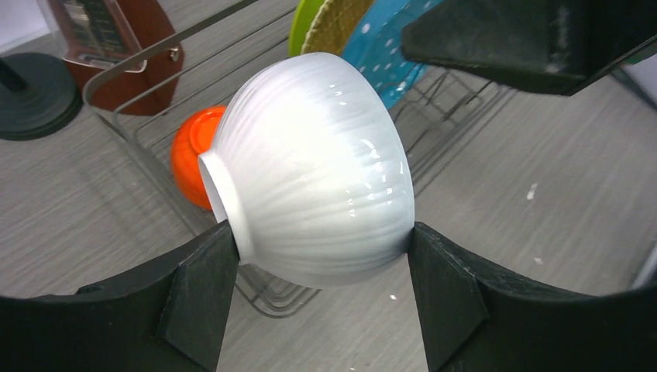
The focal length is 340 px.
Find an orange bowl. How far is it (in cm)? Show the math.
Location: (192, 139)
Opposite edges: (188, 199), (200, 110)
Span in the image = √((200 − 188)² + (199 − 110)²) = 90 px
Real span ≈ 8.5 cm
Distance from the camera = focal length × real span ÷ span in the image = 340 × 8.5 ÷ 90 = 32.1 cm
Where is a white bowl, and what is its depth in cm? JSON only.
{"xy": [307, 172], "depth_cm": 11.9}
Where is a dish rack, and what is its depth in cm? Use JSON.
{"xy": [450, 98], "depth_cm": 46.7}
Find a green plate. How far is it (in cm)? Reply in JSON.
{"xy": [304, 22], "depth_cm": 32.8}
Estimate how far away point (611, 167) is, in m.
0.463
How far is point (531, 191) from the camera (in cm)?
42.8
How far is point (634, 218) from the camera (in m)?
0.436
